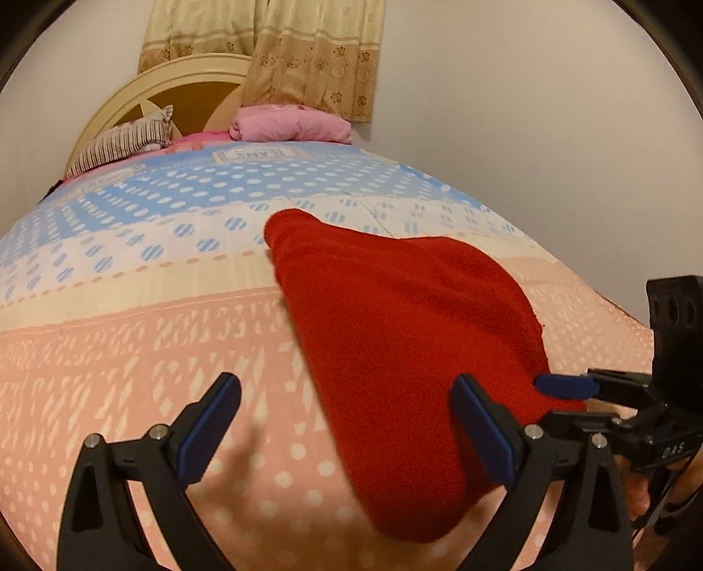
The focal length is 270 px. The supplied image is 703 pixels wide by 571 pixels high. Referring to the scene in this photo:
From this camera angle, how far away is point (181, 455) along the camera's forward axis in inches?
2.27

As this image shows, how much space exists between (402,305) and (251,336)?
11.7cm

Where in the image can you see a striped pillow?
(119, 145)

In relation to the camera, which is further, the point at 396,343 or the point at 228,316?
the point at 228,316

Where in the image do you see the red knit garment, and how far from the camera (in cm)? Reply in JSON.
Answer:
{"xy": [409, 343], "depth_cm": 15.6}

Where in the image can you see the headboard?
(132,101)

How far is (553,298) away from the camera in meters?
0.311

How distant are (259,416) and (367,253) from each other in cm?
16.3

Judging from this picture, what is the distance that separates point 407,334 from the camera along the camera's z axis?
0.161m

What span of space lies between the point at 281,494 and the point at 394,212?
0.437 metres

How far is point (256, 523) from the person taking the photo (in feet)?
0.324

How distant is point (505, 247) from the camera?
1.397ft

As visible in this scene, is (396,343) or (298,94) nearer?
(396,343)

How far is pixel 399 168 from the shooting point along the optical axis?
81.1 centimetres

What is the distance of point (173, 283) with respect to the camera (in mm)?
237

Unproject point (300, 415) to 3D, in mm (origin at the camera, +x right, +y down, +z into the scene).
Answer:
(-27, 73, 156)

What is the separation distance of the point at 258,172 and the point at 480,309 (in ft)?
1.932

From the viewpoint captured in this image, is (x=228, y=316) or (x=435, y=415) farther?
(x=228, y=316)

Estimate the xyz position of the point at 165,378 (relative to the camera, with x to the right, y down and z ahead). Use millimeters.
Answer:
(-128, 57, 157)

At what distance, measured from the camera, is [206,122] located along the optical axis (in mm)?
1182

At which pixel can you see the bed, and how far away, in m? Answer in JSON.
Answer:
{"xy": [132, 352], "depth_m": 0.167}
